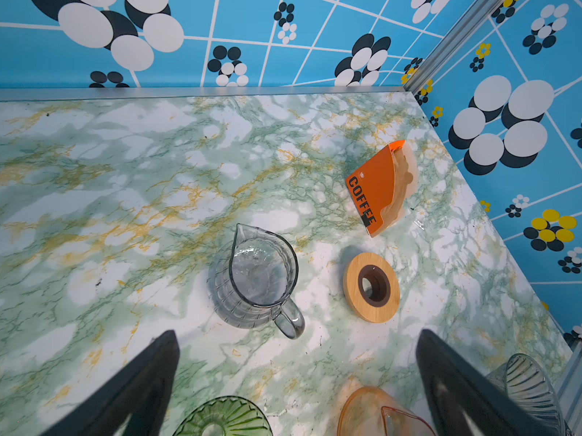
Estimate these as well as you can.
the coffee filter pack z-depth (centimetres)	40.9
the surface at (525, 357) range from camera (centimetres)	37.5
